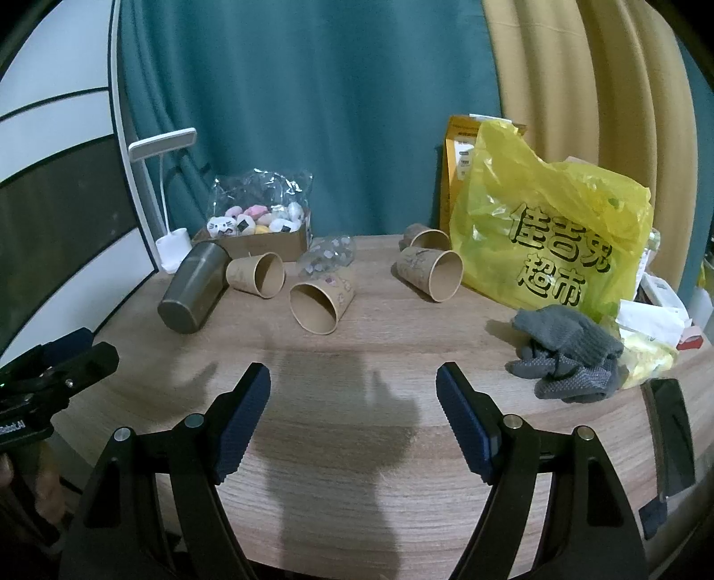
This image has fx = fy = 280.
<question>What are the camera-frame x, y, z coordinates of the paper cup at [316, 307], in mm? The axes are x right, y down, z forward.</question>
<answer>[-55, 22, 391]</answer>
